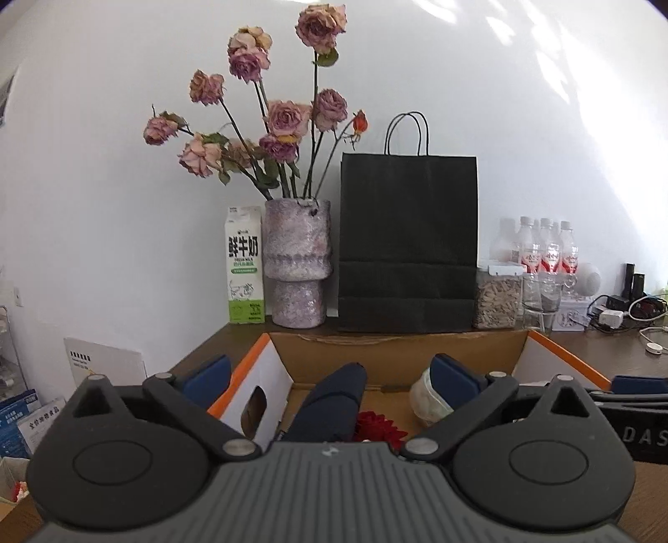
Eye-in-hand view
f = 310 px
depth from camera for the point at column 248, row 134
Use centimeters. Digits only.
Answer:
64.1
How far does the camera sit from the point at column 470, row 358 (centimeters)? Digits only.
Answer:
34.3
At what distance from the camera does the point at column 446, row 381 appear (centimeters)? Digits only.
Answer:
11.8
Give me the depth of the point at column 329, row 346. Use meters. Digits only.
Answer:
0.350
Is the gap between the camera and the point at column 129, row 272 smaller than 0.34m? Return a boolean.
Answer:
False
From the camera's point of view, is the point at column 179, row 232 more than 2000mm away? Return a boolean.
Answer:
False
